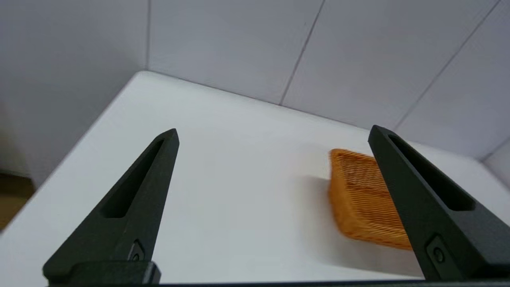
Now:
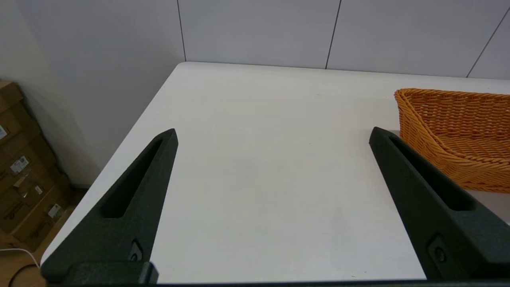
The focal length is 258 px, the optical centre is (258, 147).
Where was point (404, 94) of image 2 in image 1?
[337, 154]
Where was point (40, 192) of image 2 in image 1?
out of view
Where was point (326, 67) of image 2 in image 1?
[280, 103]
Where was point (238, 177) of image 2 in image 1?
[181, 210]
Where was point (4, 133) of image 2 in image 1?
out of view
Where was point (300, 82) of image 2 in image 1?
[255, 115]
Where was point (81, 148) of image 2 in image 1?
[4, 130]
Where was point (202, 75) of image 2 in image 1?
[162, 90]
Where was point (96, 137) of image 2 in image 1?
[26, 121]
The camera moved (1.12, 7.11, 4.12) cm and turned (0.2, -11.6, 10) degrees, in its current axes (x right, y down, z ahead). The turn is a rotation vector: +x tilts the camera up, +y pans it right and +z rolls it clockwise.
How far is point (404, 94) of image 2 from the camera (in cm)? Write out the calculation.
Match in image 1: (337, 154)
Lens distortion: small
Without the rotation = (337, 154) rotated by (-0.2, 11.6, -10) degrees = (399, 136)
Disparity in y = 136 - 94 = 42 px
Pixels from centre = 136 - 147 = -11 px
Depth = (focal length * move down - pixels from centre * move ahead) / disparity = (258 * 7.11 - (-11) * 4.12) / 42 = (1834.38 - (-45.32)) / 42 = 1879.7 / 42 = 44.8 cm
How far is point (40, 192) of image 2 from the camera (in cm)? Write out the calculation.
Match in image 1: out of view, so can't triangulate
Estimated depth: about 98.1 cm
